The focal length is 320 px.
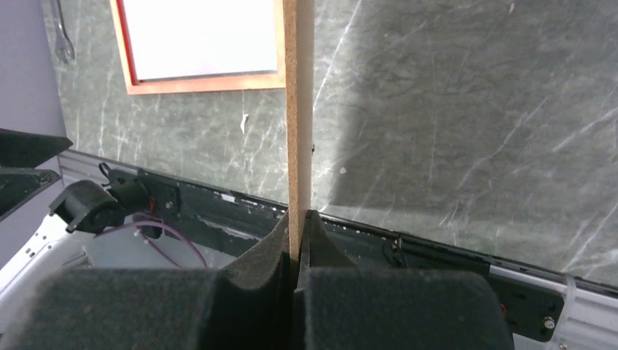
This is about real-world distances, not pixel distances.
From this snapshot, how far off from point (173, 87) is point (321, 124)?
0.906ft

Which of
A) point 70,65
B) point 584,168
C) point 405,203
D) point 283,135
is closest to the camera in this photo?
point 584,168

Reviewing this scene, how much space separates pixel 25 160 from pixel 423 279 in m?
0.507

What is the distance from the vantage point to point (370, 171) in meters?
0.431

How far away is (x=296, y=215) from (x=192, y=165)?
0.526m

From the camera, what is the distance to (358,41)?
39.3 cm

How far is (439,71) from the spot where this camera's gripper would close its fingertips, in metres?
0.295

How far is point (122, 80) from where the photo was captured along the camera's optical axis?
595 millimetres

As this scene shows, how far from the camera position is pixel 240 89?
0.469 metres

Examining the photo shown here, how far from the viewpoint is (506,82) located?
13.34 inches

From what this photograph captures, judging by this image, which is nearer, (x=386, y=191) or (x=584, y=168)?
(x=584, y=168)

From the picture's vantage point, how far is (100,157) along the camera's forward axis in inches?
27.13

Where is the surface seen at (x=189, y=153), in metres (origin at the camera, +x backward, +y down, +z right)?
(-0.569, -0.036, -0.225)

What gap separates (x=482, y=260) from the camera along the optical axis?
15.64 inches

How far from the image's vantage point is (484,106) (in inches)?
13.93

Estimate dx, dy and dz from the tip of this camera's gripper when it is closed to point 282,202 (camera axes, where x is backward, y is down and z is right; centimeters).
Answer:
(-36.0, 2.7, -4.6)

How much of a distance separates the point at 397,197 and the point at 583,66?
0.777 ft

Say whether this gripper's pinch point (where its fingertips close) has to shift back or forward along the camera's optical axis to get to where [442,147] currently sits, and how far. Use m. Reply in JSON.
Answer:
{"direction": "forward", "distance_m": 0.235}

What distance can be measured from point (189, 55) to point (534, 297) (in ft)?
1.944

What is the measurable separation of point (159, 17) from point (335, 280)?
1.999ft

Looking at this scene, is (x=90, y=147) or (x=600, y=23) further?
(x=90, y=147)

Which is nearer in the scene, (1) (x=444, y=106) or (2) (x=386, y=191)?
(1) (x=444, y=106)

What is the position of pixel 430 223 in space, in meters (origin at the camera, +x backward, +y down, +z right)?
(-0.415, 0.066, 0.152)

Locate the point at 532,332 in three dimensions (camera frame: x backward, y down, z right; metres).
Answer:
(-0.387, 0.196, 0.270)

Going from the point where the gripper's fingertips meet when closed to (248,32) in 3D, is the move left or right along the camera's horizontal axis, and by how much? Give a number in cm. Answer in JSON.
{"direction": "left", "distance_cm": 9.0}

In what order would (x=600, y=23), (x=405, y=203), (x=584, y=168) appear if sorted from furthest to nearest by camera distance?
(x=405, y=203) > (x=584, y=168) > (x=600, y=23)

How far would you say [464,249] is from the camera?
405 millimetres
